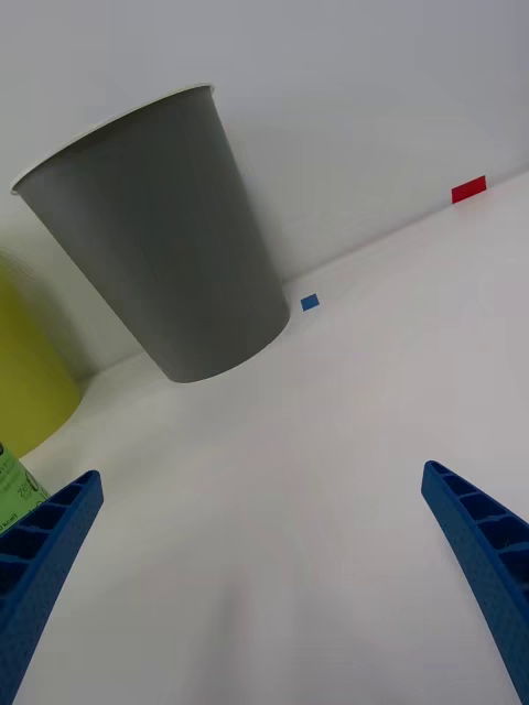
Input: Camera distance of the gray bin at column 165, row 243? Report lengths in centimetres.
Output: Estimated at 36.0 cm.
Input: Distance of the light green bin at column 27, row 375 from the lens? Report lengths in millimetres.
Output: Its depth is about 462 mm.
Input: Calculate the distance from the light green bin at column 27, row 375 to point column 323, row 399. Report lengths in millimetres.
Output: I get 334 mm.
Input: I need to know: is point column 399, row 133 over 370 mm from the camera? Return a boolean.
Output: true
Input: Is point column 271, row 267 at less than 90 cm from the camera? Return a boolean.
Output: true
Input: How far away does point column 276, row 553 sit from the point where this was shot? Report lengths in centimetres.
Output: It's roughly 21.2 cm from the lens.
